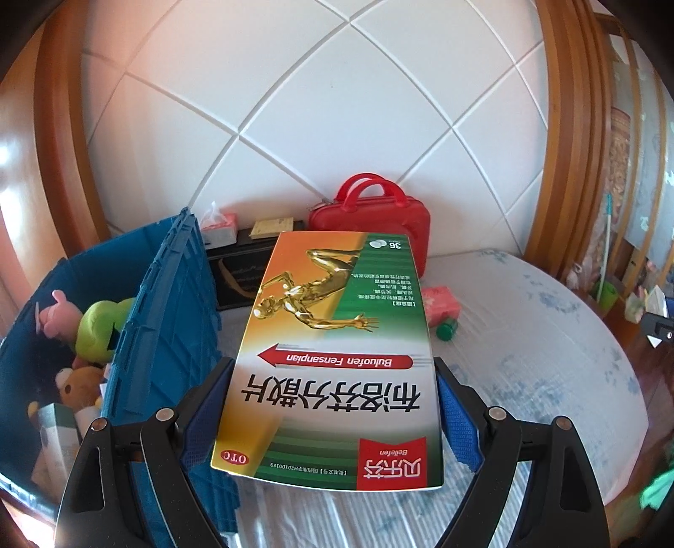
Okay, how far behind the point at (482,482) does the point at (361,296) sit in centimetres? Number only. 8.4
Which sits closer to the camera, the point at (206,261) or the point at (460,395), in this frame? point at (460,395)
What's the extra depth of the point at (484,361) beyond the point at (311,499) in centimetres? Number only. 18.4
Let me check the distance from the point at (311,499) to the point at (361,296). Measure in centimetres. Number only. 36.4
